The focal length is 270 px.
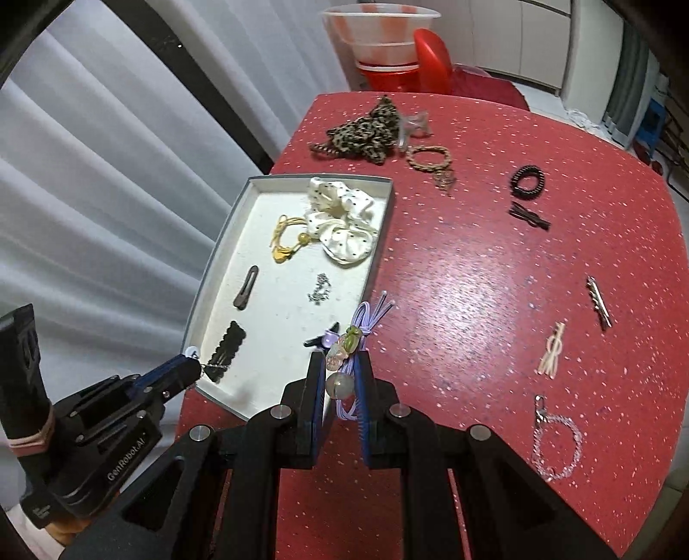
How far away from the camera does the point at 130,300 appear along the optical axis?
1.273ft

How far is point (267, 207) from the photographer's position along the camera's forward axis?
349mm

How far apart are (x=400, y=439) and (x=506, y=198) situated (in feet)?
0.993

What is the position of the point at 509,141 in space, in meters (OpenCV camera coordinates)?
(0.244, -0.219, 0.272)

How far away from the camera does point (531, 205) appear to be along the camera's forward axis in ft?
0.787

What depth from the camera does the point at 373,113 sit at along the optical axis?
0.310 meters

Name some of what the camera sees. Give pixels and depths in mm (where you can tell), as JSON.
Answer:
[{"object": "crystal bracelet", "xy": [555, 443]}, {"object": "leopard scrunchie", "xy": [366, 129], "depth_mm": 307}, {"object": "braided bracelet", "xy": [428, 157]}, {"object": "black coil tie", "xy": [528, 181]}, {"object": "dark clip", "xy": [529, 217], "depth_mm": 236}, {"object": "metal clip", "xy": [599, 301]}]

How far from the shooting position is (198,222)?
1.521 ft

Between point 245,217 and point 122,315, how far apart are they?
0.964ft

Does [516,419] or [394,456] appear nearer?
[394,456]

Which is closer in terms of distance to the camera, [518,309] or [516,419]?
[516,419]

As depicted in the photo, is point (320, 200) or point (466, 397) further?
point (320, 200)

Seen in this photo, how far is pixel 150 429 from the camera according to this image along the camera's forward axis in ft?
0.341

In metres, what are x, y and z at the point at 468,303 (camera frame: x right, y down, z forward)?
(0.128, 0.009, 0.238)

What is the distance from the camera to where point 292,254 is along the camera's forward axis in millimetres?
310

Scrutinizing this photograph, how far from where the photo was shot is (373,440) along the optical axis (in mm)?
65

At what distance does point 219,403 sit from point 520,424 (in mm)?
314

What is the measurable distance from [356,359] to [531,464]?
0.767 feet
